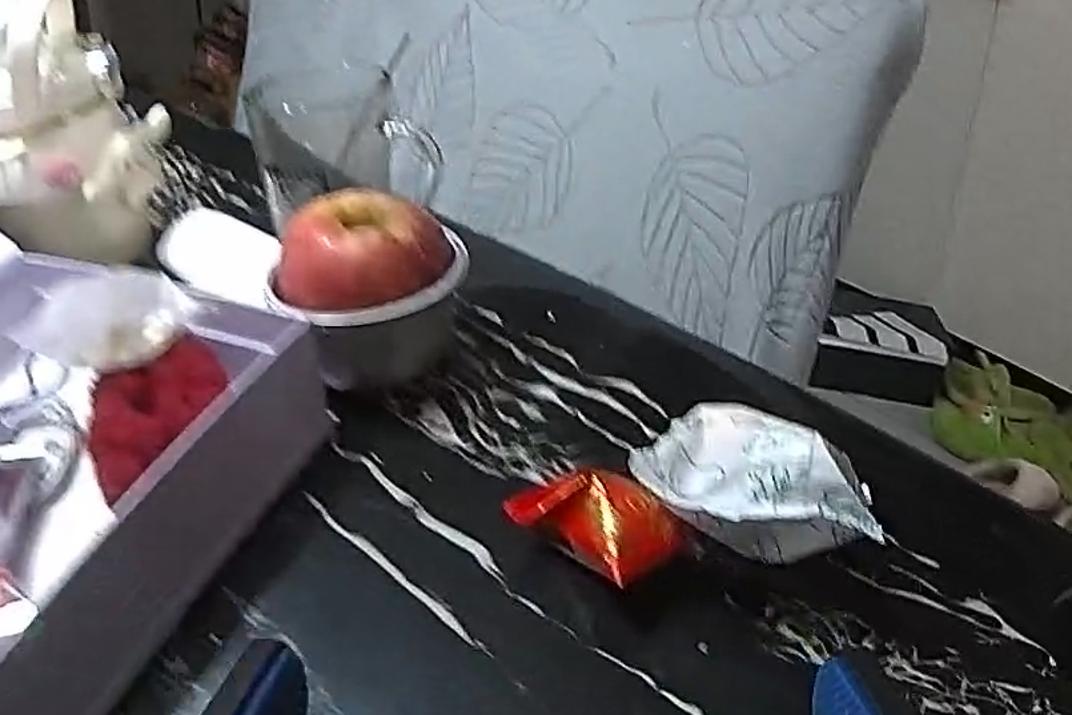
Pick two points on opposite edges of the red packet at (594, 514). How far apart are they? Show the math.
Real span ~ 5.6 cm
Edges: (544, 482), (670, 563)
Span in the image = sqrt((670 - 544)**2 + (563 - 482)**2) = 150 px
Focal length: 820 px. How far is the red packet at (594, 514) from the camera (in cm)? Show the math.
Depth = focal length * real span / span in the image = 820 * 5.6 / 150 = 30.6 cm
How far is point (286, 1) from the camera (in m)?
0.907
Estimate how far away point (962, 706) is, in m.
0.260
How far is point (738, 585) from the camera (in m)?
0.305
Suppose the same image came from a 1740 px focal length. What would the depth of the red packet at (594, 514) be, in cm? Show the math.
Depth = focal length * real span / span in the image = 1740 * 5.6 / 150 = 65.0 cm
